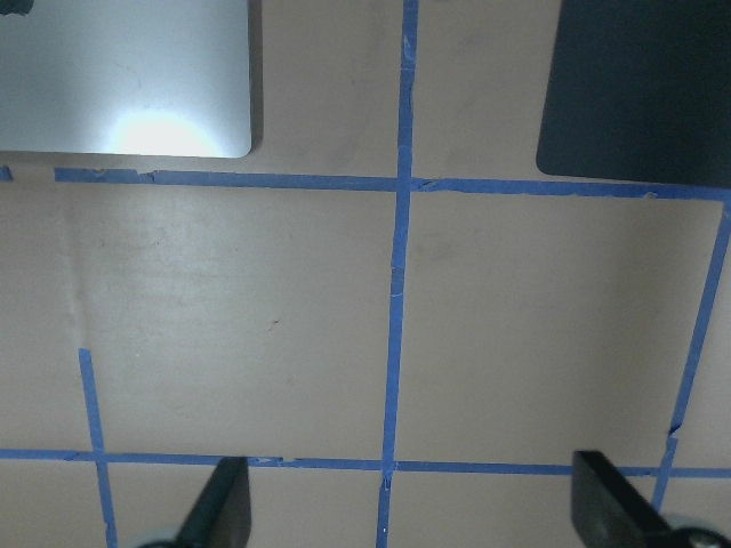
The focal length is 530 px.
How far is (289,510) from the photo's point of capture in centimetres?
47.1

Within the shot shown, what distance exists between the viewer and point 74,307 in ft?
1.353

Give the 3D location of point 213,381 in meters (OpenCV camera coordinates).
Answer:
(-0.126, 0.088, 0.432)

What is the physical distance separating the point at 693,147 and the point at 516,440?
26.2 cm

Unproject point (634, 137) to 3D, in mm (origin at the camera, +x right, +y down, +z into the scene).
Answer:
(185, -95, 368)

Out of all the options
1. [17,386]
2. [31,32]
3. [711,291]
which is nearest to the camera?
[31,32]

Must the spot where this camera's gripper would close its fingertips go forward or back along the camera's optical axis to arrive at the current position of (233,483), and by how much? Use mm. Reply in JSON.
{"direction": "back", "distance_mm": 30}

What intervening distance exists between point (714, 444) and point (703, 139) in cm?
25.8

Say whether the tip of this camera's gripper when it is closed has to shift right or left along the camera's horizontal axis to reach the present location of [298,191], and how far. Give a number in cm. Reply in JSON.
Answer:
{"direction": "left", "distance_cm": 6.2}

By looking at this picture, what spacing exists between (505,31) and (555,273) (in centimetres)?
17.5

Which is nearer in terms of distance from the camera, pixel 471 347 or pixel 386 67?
pixel 386 67

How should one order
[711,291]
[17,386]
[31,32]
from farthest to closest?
[17,386], [711,291], [31,32]

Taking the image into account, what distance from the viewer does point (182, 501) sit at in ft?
1.539

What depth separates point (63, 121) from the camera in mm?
361

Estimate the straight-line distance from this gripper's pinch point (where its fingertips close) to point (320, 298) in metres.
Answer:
0.256

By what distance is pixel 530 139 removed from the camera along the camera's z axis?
371mm

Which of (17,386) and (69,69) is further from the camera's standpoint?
(17,386)

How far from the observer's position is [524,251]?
396 millimetres

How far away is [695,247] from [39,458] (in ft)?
1.837

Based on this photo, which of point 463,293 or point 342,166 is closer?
point 342,166

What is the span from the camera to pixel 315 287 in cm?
40.6

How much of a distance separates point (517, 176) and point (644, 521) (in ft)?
0.981

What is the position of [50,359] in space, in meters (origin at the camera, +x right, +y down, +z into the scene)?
(-0.255, 0.068, 0.426)

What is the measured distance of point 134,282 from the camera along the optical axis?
1.331 feet

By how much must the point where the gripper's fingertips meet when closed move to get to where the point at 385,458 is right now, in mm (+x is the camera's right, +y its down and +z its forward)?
(3, 100, 293)

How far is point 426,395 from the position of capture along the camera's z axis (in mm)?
435

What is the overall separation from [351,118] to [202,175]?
0.372ft
